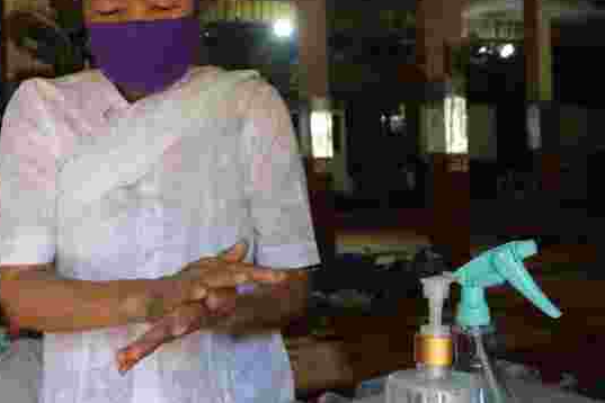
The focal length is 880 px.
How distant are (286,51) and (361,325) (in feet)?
33.0

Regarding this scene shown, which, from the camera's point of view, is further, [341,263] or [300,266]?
[341,263]

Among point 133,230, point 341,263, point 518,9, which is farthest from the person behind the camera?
point 518,9

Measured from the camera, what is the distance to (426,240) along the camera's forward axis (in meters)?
11.1

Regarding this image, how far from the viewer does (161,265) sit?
3.65 ft

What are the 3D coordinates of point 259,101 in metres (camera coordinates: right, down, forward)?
(-0.06, -0.13, 1.17)

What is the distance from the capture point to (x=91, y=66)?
1330 millimetres

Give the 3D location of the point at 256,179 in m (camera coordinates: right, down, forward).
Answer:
(-0.06, -0.03, 1.17)

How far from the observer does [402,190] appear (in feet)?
56.3

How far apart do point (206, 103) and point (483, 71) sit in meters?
18.7

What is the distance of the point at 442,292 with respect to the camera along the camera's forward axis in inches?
34.0

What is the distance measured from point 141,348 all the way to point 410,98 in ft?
57.9

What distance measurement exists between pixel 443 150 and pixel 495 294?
1769mm

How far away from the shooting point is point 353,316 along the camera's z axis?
6.84m

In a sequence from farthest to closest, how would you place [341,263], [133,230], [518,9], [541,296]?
[518,9]
[341,263]
[133,230]
[541,296]

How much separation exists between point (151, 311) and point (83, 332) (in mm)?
143

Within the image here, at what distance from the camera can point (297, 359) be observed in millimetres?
4673

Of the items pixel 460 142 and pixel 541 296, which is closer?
pixel 541 296

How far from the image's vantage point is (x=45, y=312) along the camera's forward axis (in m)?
1.06

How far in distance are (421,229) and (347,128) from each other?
602cm

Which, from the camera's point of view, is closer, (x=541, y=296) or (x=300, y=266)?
(x=541, y=296)

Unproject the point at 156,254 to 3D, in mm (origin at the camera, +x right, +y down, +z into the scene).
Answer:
(-186, 68, 1112)

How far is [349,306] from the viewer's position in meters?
7.03
